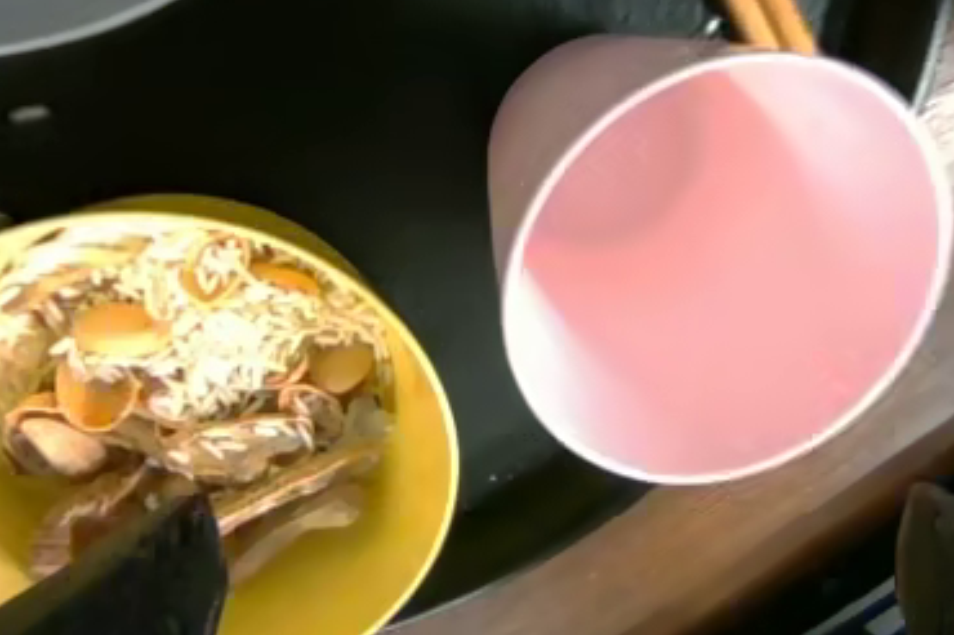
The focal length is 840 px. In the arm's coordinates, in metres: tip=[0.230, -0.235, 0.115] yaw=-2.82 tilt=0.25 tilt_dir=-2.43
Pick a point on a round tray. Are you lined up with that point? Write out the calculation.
Round tray: at (462, 6)
Spot straight below the gripper: (448, 195)
Offset right in the image ≈ 0.005 m
Offset up in the image ≈ 0.046 m
Image right, in the arm's axes = (cos(yaw), sin(yaw)) = (cos(-2.82), sin(-2.82)) = (-0.949, -0.316)
Image up, in the arm's axes = (-sin(yaw), cos(yaw)) = (0.316, -0.949)
Move = offset right × image right + offset up × image up = 0.005 × (-0.949, -0.316) + 0.046 × (0.316, -0.949) = (0.010, -0.045) m
Target = tip + move = (0.230, -0.235) + (0.010, -0.045) = (0.240, -0.280) m
Distance to move = √(0.010² + (-0.045)²) = 0.046 m
Lined up (within 0.02 m)? 0.046 ≥ 0.02, so no
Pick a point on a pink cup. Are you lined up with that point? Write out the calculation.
Pink cup: at (733, 264)
Spot straight below the gripper: (448, 195)
Offset right in the image ≈ 0.059 m
Offset up in the image ≈ -0.007 m
Image right, in the arm's axes = (cos(yaw), sin(yaw)) = (cos(-2.82), sin(-2.82)) = (-0.949, -0.316)
Image up, in the arm's axes = (-sin(yaw), cos(yaw)) = (0.316, -0.949)
Move = offset right × image right + offset up × image up = 0.059 × (-0.949, -0.316) + (-0.007) × (0.316, -0.949) = (-0.058, -0.012) m
Target = tip + move = (0.230, -0.235) + (-0.058, -0.012) = (0.172, -0.247) m
Distance to move = √((-0.058)² + (-0.012)²) = 0.059 m
Lined up (within 0.02 m)? 0.059 ≥ 0.02, so no
